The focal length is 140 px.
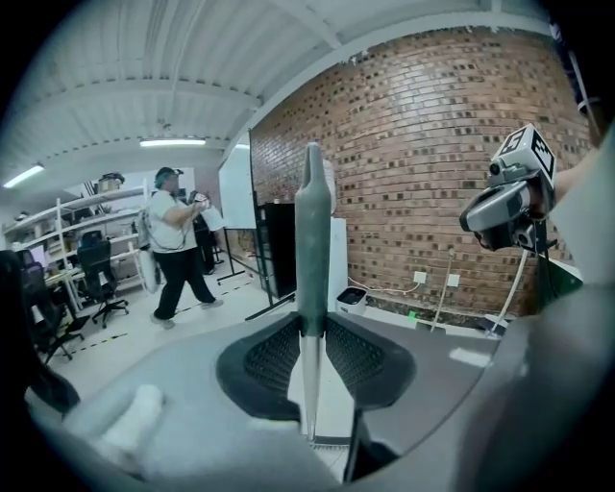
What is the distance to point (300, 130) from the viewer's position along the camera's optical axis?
4.540 feet

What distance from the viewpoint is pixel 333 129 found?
1.13 meters

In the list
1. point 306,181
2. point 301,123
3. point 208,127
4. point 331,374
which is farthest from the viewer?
point 208,127

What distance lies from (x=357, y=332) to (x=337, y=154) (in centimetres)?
141.5

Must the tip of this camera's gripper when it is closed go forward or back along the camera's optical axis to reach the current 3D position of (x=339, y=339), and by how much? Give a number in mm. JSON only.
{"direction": "back", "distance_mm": 21}

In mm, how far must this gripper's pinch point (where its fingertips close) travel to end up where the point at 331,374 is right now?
923

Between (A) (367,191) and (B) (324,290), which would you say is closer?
(B) (324,290)

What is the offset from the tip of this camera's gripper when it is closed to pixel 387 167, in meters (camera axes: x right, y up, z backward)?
(0.584, 0.621, -0.831)

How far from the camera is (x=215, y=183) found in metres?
3.36

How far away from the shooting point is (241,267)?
96.20 inches

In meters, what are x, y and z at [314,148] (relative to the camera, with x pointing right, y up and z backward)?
(0.004, 0.059, -0.080)

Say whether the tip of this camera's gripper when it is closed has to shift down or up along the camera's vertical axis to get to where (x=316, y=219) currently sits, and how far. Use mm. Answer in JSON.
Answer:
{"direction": "up", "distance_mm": 67}

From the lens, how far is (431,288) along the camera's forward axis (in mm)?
881

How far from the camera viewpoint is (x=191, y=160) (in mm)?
2704

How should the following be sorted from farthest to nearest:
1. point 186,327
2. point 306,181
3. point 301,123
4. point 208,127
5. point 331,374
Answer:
point 208,127, point 301,123, point 186,327, point 331,374, point 306,181

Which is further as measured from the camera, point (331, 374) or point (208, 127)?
point (208, 127)

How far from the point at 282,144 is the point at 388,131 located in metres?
1.27

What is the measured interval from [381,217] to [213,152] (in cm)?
418.9

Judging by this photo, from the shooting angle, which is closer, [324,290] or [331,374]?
[324,290]

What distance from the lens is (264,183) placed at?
78.85 inches

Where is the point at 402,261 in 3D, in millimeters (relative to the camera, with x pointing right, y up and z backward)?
(726, -145, -1014)

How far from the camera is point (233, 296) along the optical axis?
5.458 feet

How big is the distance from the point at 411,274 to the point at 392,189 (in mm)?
664

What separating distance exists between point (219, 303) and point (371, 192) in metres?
1.95

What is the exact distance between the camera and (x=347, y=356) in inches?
3.13

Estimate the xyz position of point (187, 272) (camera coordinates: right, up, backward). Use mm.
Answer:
(-1204, -292, -1189)

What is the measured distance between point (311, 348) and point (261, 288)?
1861mm
